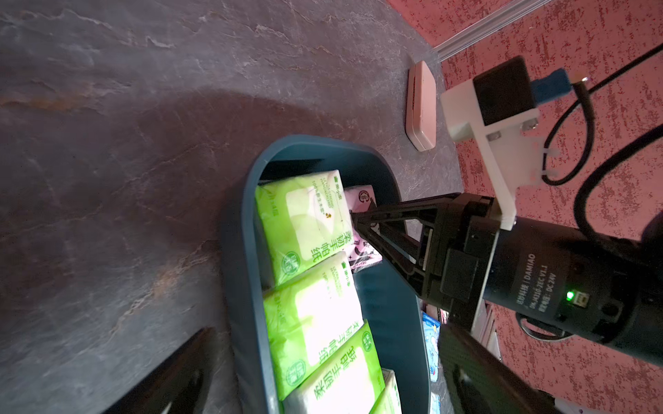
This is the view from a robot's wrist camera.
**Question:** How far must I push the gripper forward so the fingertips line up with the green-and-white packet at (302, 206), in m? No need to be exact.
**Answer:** 0.06

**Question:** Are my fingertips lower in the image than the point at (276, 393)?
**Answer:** no

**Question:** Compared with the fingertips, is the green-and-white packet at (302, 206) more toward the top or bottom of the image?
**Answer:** top

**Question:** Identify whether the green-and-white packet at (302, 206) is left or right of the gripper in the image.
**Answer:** left

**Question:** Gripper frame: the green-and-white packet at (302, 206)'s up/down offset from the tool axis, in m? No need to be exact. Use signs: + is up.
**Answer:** +0.02

